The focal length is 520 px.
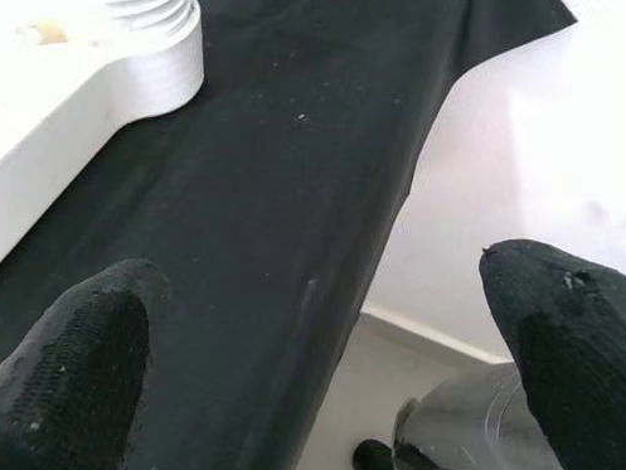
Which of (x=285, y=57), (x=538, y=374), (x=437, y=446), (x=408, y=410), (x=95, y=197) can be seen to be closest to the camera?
(x=538, y=374)

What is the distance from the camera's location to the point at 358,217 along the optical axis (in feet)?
0.821

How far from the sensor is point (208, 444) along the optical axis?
7.36 inches

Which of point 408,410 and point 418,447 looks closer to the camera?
point 418,447

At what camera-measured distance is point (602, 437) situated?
69 mm

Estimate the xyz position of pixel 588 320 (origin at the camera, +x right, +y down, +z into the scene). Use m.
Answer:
(0.038, 0.012, 0.072)

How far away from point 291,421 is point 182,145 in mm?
146

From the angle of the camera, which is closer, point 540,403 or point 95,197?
point 540,403

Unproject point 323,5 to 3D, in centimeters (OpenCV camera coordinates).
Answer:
(0.7, -15.7, 34.4)

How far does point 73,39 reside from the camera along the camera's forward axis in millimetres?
237

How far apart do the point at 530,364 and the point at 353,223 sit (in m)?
0.166

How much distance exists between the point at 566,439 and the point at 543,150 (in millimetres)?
501

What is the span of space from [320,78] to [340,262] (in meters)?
0.124

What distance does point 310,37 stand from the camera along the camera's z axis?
1.066ft

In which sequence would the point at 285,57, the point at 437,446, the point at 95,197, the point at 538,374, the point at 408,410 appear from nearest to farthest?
the point at 538,374 → the point at 95,197 → the point at 285,57 → the point at 437,446 → the point at 408,410

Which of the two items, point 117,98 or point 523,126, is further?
point 523,126

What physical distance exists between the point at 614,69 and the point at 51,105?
1.418 ft

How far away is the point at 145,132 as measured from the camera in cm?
26.5

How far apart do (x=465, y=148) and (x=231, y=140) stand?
0.358 meters

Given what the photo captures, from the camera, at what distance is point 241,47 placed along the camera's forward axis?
12.31 inches

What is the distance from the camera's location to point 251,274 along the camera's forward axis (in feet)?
0.748

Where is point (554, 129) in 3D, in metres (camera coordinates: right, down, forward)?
(0.234, -0.103, 0.498)

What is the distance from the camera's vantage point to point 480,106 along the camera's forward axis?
508mm
